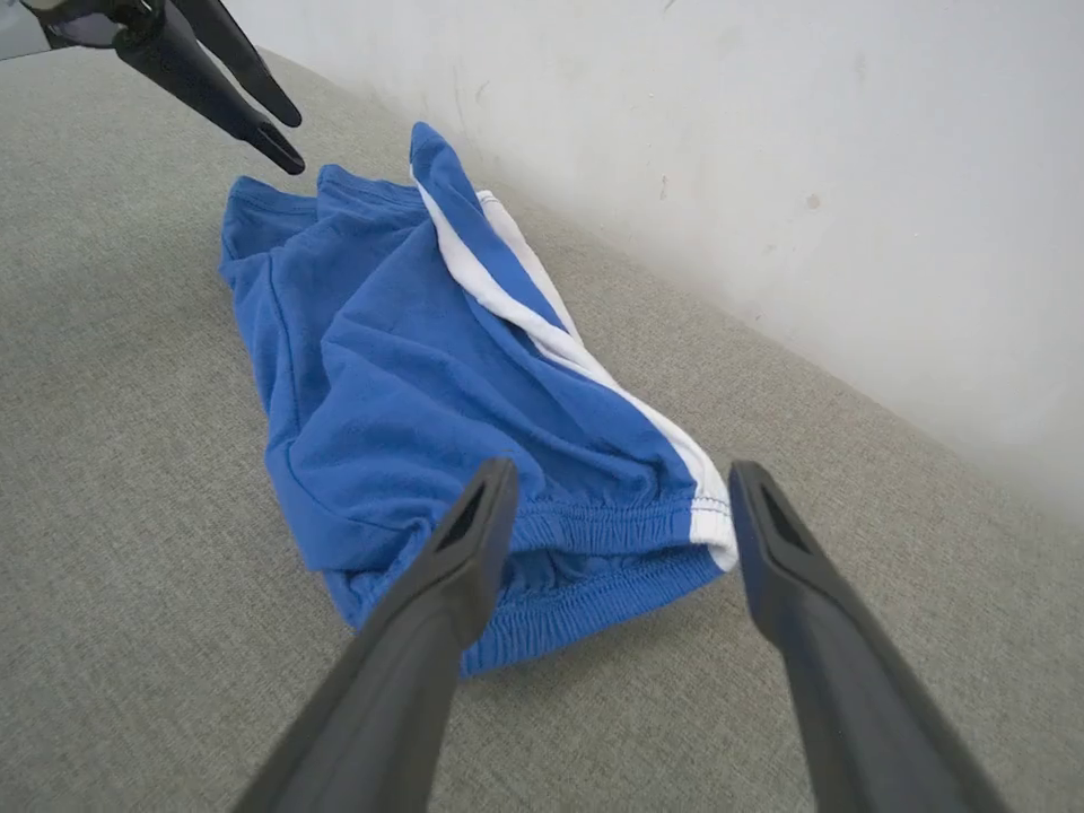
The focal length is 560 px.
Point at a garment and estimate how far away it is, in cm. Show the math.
Location: (425, 365)
Opposite edges: (267, 467), (579, 339)
Size in the image = √((579 − 267)² + (467 − 339)²) = 337 px
Real size ≈ 13.5 cm
Depth = focal length × real size / size in the image = 560 × 13.5 / 337 = 22.4 cm
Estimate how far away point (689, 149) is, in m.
0.422
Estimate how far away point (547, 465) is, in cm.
23.0
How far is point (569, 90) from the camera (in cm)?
45.5
